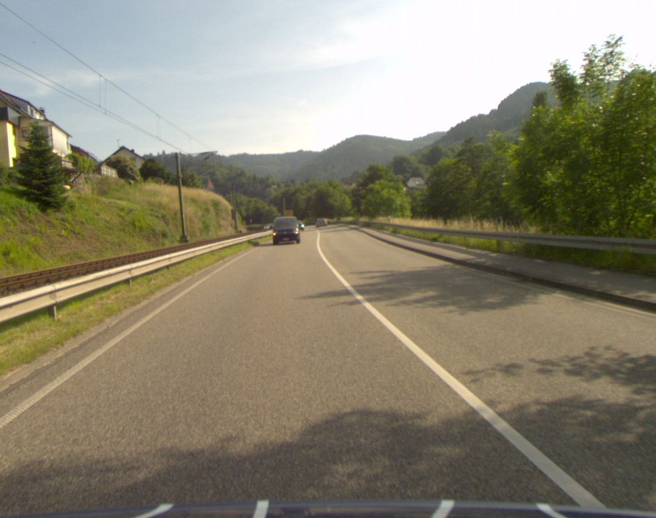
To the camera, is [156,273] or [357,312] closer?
[357,312]

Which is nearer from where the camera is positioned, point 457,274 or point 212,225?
point 457,274

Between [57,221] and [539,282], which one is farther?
[57,221]

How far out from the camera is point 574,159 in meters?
14.5

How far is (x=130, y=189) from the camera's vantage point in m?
52.1

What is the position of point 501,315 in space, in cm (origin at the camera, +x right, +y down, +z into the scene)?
(287, 95, 982)

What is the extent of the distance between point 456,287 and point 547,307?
3.23m

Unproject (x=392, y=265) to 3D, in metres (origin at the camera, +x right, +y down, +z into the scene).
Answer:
(2.13, 0.21, 19.89)

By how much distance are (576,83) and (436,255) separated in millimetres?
7794

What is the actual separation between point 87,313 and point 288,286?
5786 millimetres

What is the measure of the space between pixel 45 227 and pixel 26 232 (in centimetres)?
181

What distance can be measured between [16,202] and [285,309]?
1017 inches

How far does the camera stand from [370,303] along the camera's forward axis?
11334mm

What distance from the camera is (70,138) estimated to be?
5984cm

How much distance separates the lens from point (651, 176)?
14.1m

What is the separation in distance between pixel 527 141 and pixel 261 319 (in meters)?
11.1

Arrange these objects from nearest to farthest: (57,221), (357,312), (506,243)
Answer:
1. (357,312)
2. (506,243)
3. (57,221)

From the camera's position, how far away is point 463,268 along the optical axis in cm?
1835

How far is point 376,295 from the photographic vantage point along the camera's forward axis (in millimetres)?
12318

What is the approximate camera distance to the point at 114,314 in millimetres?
9327

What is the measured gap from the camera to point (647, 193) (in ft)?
48.7

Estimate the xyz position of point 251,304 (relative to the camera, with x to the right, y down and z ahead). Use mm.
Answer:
(-1654, 923, 11194)

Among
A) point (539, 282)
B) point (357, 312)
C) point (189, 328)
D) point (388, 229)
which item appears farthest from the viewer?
point (388, 229)
